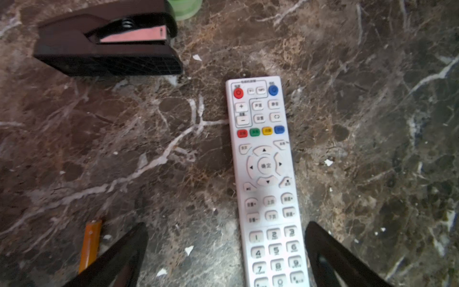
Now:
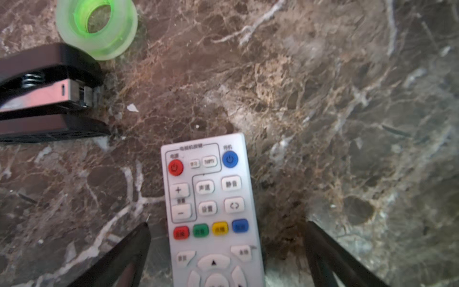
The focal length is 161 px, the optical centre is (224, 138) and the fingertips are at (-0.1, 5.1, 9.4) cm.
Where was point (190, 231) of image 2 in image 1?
[247, 132]
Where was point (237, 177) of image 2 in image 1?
[278, 100]
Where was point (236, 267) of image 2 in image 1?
[277, 152]
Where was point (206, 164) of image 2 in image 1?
[259, 92]
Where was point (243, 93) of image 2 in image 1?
[275, 56]
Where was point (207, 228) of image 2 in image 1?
[259, 130]
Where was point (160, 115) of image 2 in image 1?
[218, 64]
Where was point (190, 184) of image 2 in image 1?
[248, 103]
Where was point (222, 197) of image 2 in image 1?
[269, 112]
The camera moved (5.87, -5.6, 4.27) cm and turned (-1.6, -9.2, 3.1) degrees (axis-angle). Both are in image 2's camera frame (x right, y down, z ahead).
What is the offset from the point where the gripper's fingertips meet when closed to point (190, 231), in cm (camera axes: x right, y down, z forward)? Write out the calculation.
Same point in image 1: (247, 132)
Lens distortion: small
Without the rotation = (247, 132) rotated by (1.6, 9.2, -3.1) degrees = (274, 125)
Shift in y = 125 - 231 = -106 px
Pixels from centre = 125 - 138 = -13 px
Depth = (focal length * move down - pixels from centre * move ahead) / shift = (161 * (-5.6) - (-13) * 4.27) / (-106) = (-901.6 - (-55.51)) / (-106) = -846.09 / (-106) = 8.0 cm
Right of the camera: about -1.7 cm
Down from the camera: about 4.3 cm
From the fingertips = (right, down, depth) - fingertips = (-1.7, 4.3, 8.0) - (-0.1, 5.1, 9.4) = (-1.6, -0.8, -1.4) cm
Between the fingers? maybe
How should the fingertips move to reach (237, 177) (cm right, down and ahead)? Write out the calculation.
Same point in image 1: (278, 100)
Lens distortion: small
Without the rotation = (278, 100) rotated by (1.6, 9.2, -3.1) degrees = (307, 89)
Shift in y = 89 - 177 = -88 px
Pixels from centre = 89 - 138 = -49 px
Depth = (focal length * move down - pixels from centre * move ahead) / shift = (161 * (-5.6) - (-49) * 4.27) / (-88) = (-901.6 - (-209.23)) / (-88) = -692.37 / (-88) = 7.9 cm
Right of the camera = (x - centre x) * depth / focal length = (237 - 224) * 7.9 / 161 = 0.6 cm
Down from the camera = (y - centre y) * depth / focal length = (177 - 138) * 7.9 / 161 = 1.9 cm
From the fingertips = (right, down, depth) - fingertips = (0.6, 1.9, 7.9) - (-0.1, 5.1, 9.4) = (0.7, -3.2, -1.5) cm
Between the fingers? no
